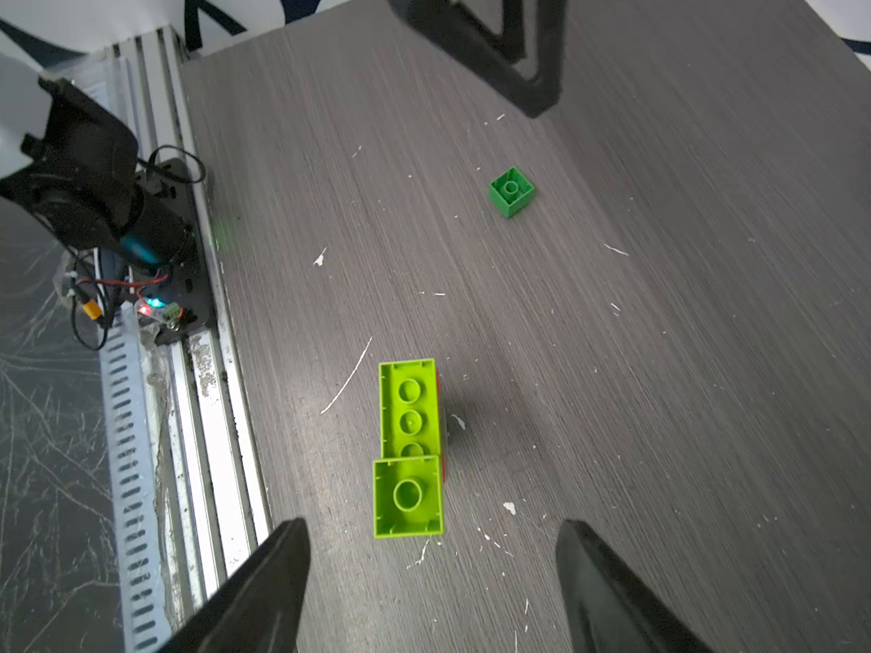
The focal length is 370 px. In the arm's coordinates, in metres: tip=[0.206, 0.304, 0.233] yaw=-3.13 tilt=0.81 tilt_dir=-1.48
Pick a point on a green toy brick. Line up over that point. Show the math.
Green toy brick: at (410, 504)
Where the gripper would land: (463, 490)
Gap right in the image ≈ -0.021 m
Gap up in the image ≈ 0.001 m
Image right, in the arm's axes = (cos(yaw), sin(yaw)) = (cos(-3.13), sin(-3.13)) = (-1.000, -0.012)
Image up, in the arm's axes = (-sin(yaw), cos(yaw)) = (0.012, -1.000)
Move = gap right · image right + gap up · image up = -0.021 · (-1.000, -0.012) + 0.001 · (0.012, -1.000) = (0.021, -0.001) m
Goal = tip + move = (0.206, 0.304) + (0.021, -0.001) = (0.227, 0.303) m
Distance to move = √(0.021² + (-0.001)²) = 0.021 m
Lined up before moving (within 0.02 m)? 0.021 ≥ 0.02, so no
